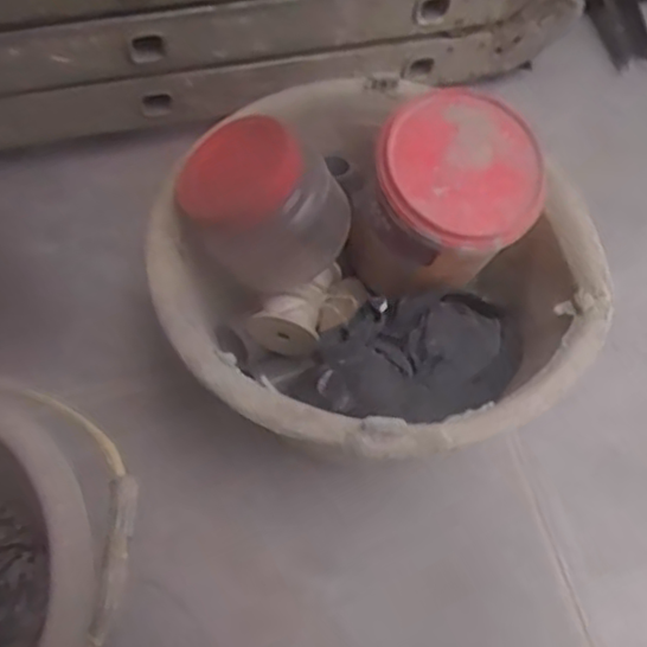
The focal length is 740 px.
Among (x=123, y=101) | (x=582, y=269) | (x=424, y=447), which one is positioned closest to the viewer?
(x=424, y=447)

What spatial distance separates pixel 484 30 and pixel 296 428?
494 millimetres

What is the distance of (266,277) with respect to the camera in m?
0.506

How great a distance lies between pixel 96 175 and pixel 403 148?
36.3 cm

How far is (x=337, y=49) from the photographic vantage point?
27.14 inches

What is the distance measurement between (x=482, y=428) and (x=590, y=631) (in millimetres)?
255

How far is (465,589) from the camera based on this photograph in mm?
589

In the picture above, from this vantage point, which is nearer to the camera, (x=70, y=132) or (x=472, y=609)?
(x=472, y=609)

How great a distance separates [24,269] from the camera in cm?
71.9

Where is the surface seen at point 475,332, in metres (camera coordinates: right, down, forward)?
(0.103, 0.006, 0.500)

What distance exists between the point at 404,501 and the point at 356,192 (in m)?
0.249

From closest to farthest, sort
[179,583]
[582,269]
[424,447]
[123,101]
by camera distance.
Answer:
[424,447] < [582,269] < [179,583] < [123,101]

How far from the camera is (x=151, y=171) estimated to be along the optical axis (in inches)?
27.14

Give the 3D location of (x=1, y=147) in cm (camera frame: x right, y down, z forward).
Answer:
(-29.6, -16.2, 67.6)

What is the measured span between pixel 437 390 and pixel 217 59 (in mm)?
374

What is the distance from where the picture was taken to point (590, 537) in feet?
1.996

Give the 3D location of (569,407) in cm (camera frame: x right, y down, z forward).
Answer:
(21.3, 7.2, 64.3)

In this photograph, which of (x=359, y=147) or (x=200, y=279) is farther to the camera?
(x=359, y=147)

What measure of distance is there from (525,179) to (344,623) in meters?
0.359

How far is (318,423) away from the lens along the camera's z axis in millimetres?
428

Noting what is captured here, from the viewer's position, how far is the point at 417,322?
18.96 inches

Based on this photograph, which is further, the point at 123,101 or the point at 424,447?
the point at 123,101

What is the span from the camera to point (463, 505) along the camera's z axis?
0.600m
